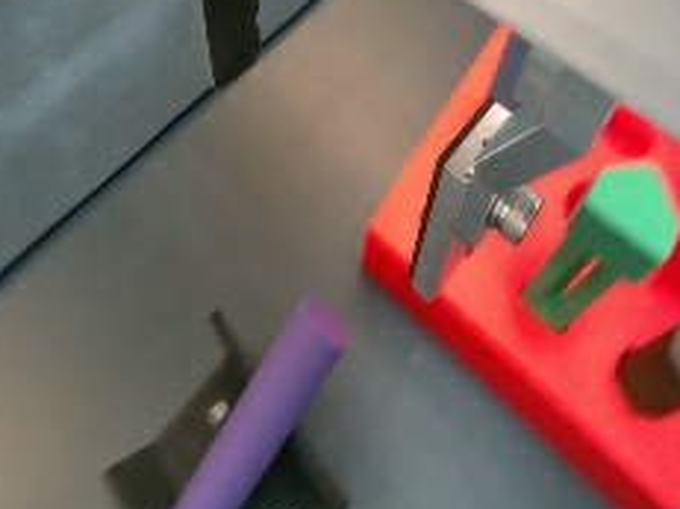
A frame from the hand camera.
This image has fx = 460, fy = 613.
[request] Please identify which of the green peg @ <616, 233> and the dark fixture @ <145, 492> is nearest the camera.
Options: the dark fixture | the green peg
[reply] the green peg
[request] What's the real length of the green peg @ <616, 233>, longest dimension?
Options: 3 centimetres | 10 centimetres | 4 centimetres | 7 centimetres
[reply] 10 centimetres
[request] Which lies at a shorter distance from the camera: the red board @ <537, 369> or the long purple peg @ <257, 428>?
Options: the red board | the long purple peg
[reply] the long purple peg
